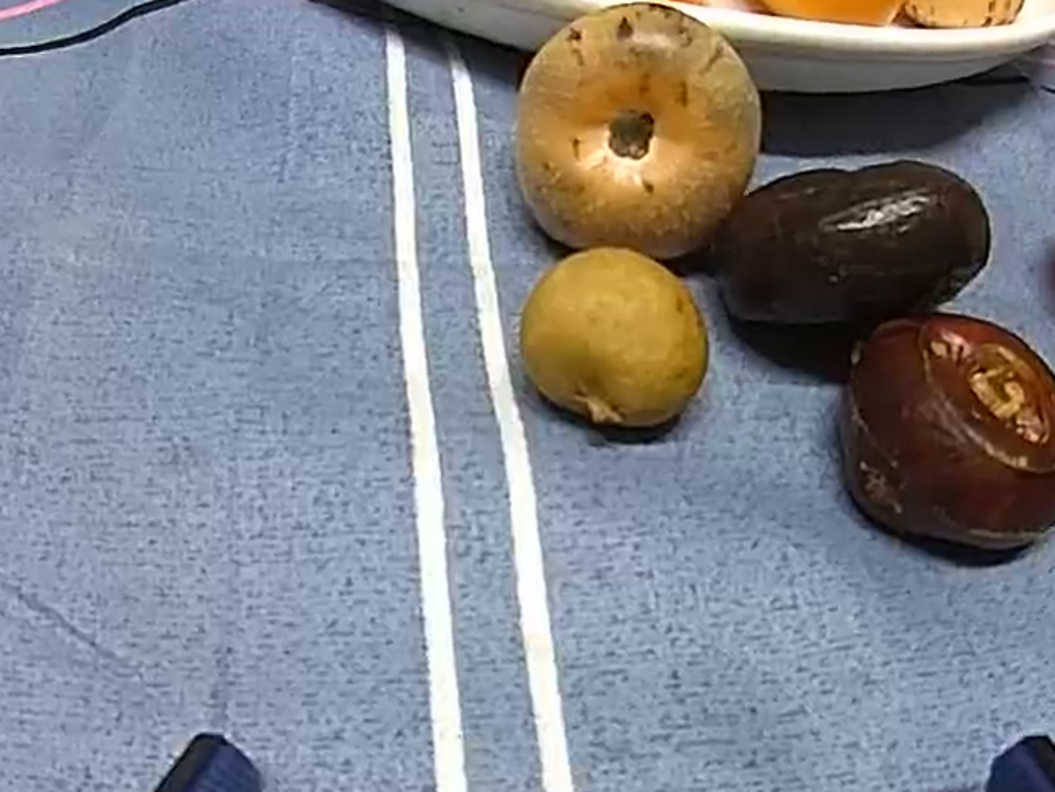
Q1. quick one: in the image, would the small yellow-green round fruit at <612, 334> go down or up to get to the tan round fruit at <639, 114>?
A1. Up.

Q2. For the small yellow-green round fruit at <612, 334> to end up at the brown wrinkled fruit at <964, 445>, does it shift right or left?
A2. Right.

Q3. The tan round fruit at <639, 114> is the goal: which vertical direction on screen gets the dark oblong fruit at <893, 240> there?
A3. Up.

Q4. To land on the dark oblong fruit at <893, 240>, should the brown wrinkled fruit at <964, 445> move up or down on screen?
A4. Up.

